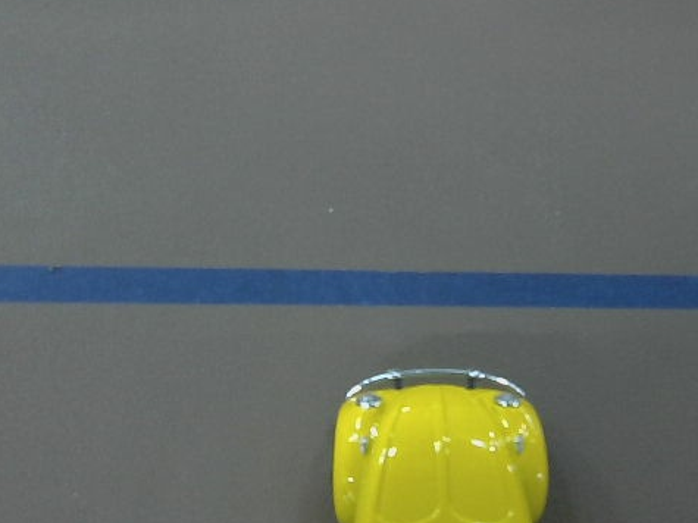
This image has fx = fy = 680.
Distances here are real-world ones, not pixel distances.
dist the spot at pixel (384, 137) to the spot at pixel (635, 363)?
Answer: Approx. 9.7 cm.
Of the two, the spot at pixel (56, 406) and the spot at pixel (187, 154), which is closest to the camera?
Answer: The spot at pixel (56, 406).
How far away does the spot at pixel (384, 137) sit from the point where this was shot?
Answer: Approx. 20.4 cm.
